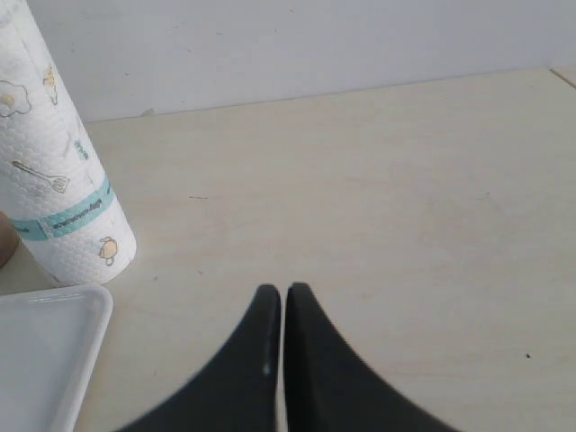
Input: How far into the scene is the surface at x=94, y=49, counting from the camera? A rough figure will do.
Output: 25 in.
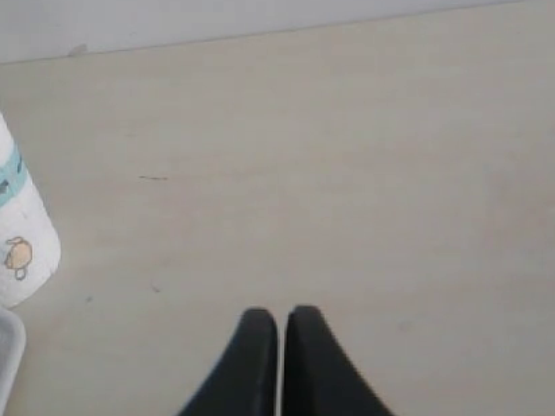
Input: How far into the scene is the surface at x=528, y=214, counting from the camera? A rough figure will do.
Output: 16 in.
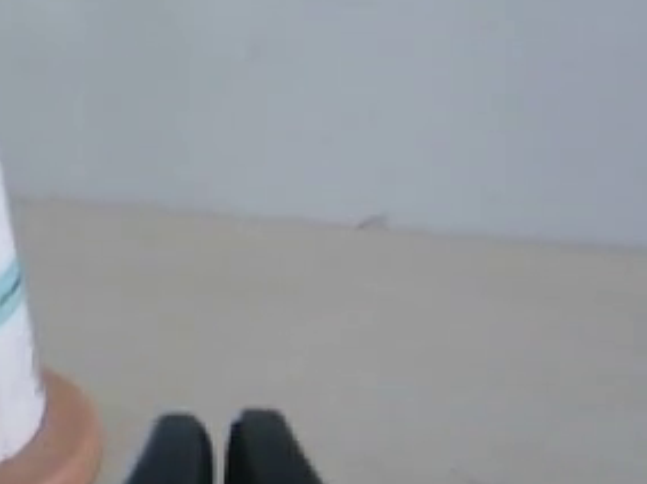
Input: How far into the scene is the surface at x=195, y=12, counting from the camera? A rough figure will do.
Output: 28 in.
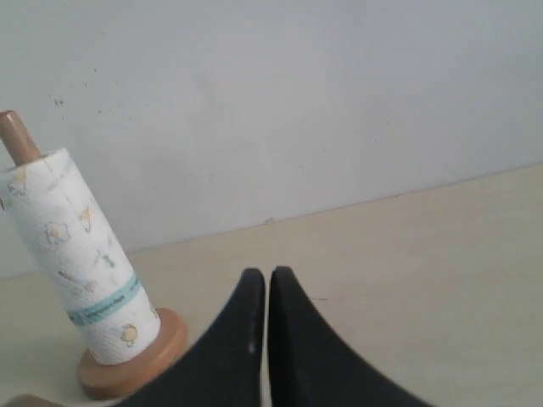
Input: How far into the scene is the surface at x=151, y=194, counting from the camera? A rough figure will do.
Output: 31 in.
